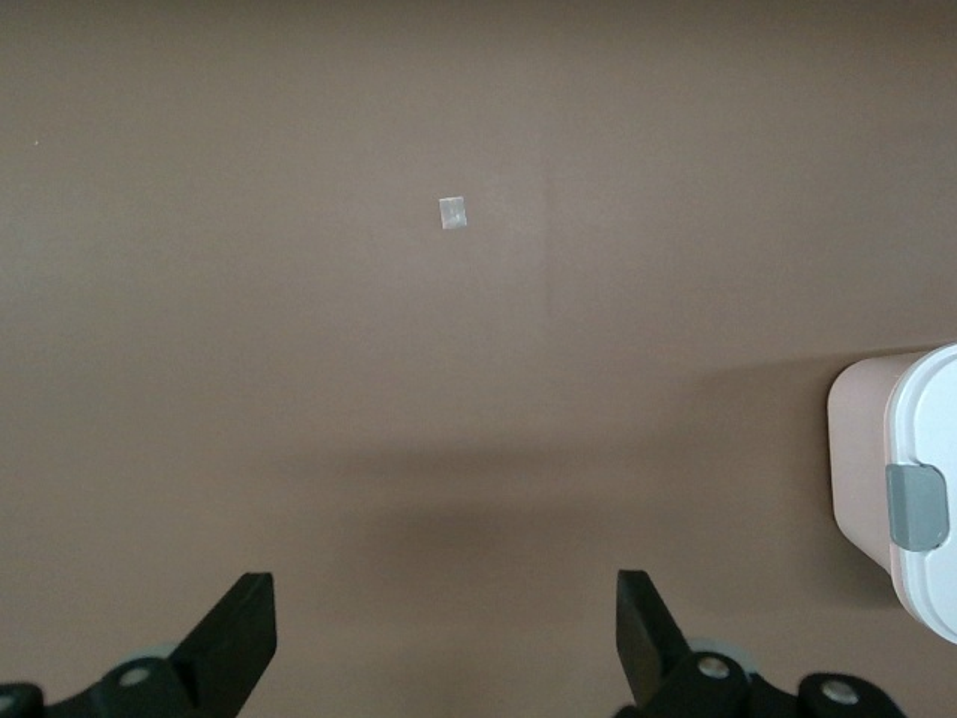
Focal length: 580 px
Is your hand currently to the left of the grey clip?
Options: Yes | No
Yes
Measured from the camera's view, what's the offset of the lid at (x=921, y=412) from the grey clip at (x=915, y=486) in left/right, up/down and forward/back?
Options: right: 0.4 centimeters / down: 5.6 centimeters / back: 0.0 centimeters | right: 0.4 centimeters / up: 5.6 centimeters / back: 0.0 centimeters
right: 0.4 centimeters / up: 5.6 centimeters / back: 0.0 centimeters
